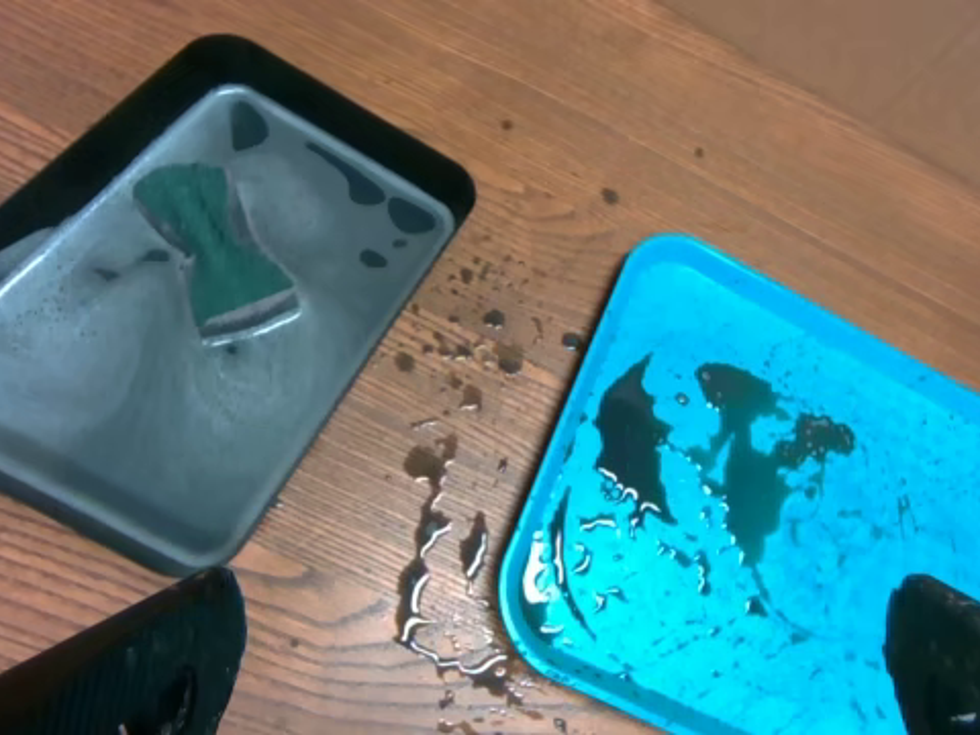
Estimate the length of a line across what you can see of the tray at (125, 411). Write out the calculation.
Actual size ≈ 26.8 cm
Opposite edges: (21, 496), (305, 77)
Size in pixels = √((305 − 21)² + (496 − 77)²) = 506 px
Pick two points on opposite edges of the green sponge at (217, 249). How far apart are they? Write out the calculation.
Actual size ≈ 9.6 cm
Opposite edges: (177, 166), (255, 327)
Size in pixels = √((255 − 177)² + (327 − 166)²) = 179 px
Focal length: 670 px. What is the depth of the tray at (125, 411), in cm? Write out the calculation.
Distance from the camera = focal length × actual size / size in pixels = 670 × 26.8 / 506 = 35.5 cm
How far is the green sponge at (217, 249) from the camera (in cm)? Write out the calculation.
Distance from the camera = focal length × actual size / size in pixels = 670 × 9.6 / 179 = 35.9 cm
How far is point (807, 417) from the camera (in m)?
0.46
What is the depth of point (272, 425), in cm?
34.7
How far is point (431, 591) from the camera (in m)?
0.35
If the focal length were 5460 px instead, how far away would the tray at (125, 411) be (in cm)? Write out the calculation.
Distance from the camera = focal length × actual size / size in pixels = 5460 × 26.8 / 506 = 289.2 cm
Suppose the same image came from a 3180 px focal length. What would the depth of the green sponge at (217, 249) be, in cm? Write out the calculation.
Distance from the camera = focal length × actual size / size in pixels = 3180 × 9.6 / 179 = 170.5 cm
